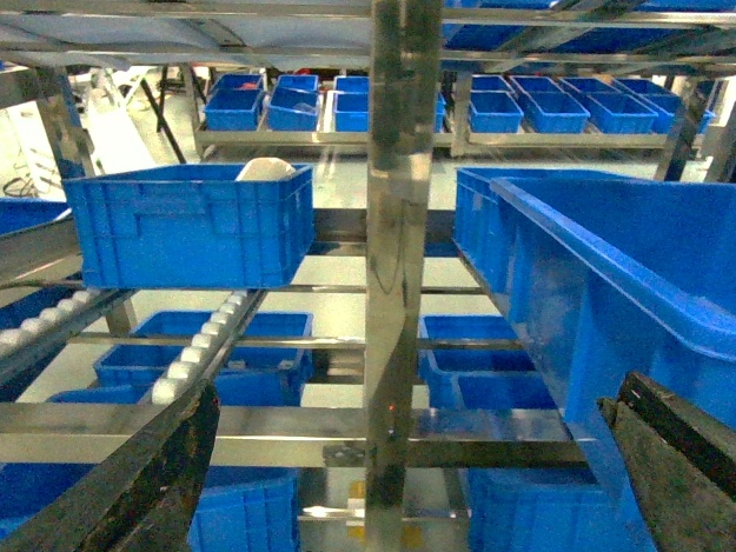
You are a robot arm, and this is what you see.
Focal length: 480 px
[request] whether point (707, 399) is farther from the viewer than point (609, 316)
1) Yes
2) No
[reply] 2
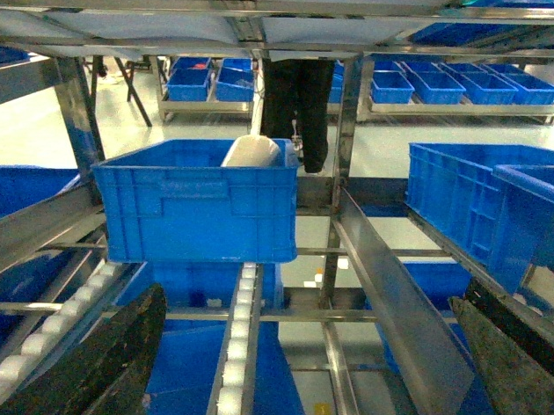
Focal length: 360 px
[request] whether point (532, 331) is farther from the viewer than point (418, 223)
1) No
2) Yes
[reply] 1
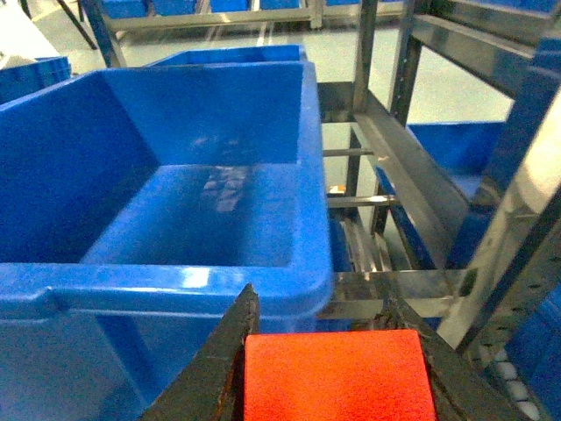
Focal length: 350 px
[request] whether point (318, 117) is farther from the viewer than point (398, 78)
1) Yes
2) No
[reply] 2
